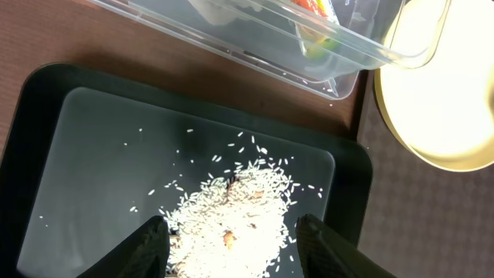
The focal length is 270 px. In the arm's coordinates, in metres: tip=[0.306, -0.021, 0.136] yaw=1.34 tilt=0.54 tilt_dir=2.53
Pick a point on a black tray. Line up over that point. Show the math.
Black tray: at (73, 180)
Spot straight below the gripper: (192, 178)
Offset right in the picture ≈ -0.096 m
Offset up in the picture ≈ 0.001 m
Picture right, in the arm's axes = (cos(yaw), sin(yaw)) = (cos(1.34), sin(1.34)) = (0.229, 0.973)
Picture up, in the arm's axes = (-sin(yaw), cos(yaw)) = (-0.973, 0.229)
Move = offset right × picture right + offset up × picture up = -0.096 × (0.229, 0.973) + 0.001 × (-0.973, 0.229) = (-0.023, -0.093) m
Goal = tip + move = (0.306, -0.021) + (-0.023, -0.093) = (0.283, -0.114) m
Distance to move = √((-0.023)² + (-0.093)²) = 0.096 m
Lined up before moving (within 0.02 m)? 0.096 ≥ 0.02, so no
